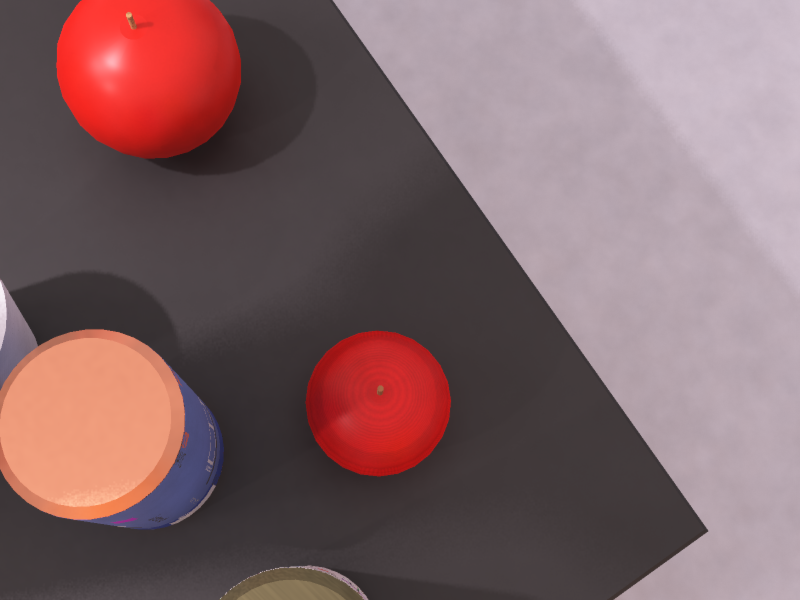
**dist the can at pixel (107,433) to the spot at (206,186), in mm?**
182

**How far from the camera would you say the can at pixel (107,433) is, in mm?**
357

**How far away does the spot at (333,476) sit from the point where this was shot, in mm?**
477

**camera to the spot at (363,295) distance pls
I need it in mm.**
498

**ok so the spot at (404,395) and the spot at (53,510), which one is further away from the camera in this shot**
spot at (404,395)

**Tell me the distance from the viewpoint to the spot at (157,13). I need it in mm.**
447

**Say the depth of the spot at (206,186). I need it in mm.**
508

